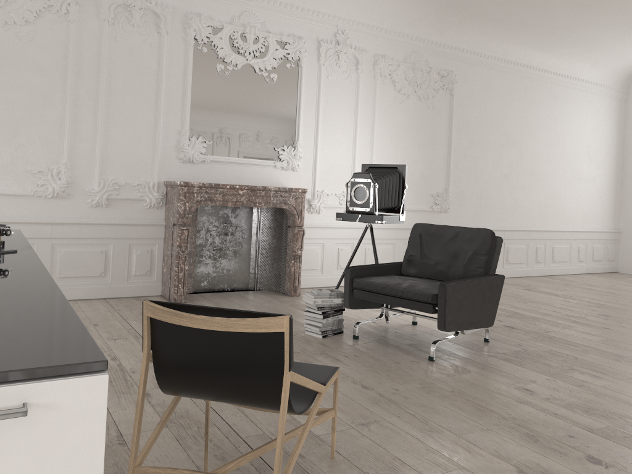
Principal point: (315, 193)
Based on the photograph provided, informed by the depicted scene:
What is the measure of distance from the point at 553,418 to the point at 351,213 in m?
2.63

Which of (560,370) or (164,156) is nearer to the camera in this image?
(560,370)

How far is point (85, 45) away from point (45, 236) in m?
1.92

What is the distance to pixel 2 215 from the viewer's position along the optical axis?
5113 millimetres

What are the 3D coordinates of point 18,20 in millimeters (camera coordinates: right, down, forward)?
(-2794, -1626, 5120)

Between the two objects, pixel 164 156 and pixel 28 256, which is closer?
pixel 28 256

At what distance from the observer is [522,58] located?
8793mm

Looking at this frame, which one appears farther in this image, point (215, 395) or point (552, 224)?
point (552, 224)

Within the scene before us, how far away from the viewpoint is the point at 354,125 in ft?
23.5

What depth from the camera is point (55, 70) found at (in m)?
5.32

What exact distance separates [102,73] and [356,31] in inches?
128

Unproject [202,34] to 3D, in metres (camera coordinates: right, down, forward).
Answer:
(-1.26, -1.76, 6.05)

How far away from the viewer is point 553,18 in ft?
25.1

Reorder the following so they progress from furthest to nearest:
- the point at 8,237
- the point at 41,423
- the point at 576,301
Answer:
the point at 576,301 → the point at 8,237 → the point at 41,423

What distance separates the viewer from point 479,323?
427cm

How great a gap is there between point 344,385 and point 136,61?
159 inches

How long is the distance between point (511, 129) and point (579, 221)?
2408mm

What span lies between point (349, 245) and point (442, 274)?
257 cm

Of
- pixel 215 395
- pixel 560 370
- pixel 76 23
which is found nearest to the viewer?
pixel 215 395

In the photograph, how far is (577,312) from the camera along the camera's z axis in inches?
242

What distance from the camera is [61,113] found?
5.36m

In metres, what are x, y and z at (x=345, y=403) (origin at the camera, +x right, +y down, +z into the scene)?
(0.17, 1.19, 3.10)

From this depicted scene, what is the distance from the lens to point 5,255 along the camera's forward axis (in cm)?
205
